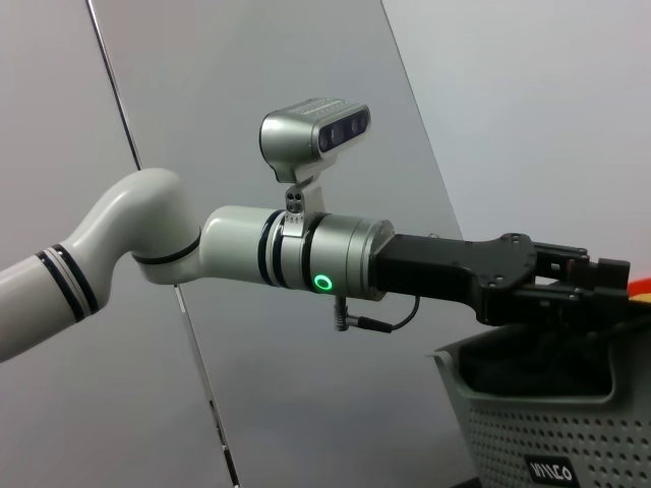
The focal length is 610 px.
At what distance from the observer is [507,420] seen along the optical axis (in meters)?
0.490

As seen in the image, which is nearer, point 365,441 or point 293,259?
point 293,259

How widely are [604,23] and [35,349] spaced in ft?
2.237

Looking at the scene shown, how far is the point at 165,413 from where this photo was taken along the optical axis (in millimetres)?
693

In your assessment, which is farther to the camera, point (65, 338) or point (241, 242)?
point (65, 338)

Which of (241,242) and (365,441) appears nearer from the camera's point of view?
(241,242)

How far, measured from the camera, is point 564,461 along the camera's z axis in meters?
0.431

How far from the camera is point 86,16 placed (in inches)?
29.22

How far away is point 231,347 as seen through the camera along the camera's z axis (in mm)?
731

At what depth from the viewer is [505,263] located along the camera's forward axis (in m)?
0.407

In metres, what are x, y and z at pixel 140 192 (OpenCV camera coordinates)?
(-0.145, -0.040, 0.471)

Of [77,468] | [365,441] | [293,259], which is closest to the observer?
[293,259]

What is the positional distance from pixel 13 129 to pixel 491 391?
584mm

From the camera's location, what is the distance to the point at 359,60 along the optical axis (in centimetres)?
87.7

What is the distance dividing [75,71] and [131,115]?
0.256ft

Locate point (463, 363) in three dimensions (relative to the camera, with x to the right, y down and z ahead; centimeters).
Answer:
(11.6, 10.5, 54.8)

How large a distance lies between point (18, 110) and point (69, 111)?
0.053 meters

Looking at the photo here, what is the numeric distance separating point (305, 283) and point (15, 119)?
449 mm

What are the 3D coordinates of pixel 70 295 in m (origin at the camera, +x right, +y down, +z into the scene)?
(-0.189, 0.036, 0.449)

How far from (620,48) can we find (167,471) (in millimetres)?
651

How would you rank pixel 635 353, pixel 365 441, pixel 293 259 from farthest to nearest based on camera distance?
pixel 365 441
pixel 293 259
pixel 635 353

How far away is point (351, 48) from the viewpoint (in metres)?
0.874

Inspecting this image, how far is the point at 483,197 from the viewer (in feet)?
2.796
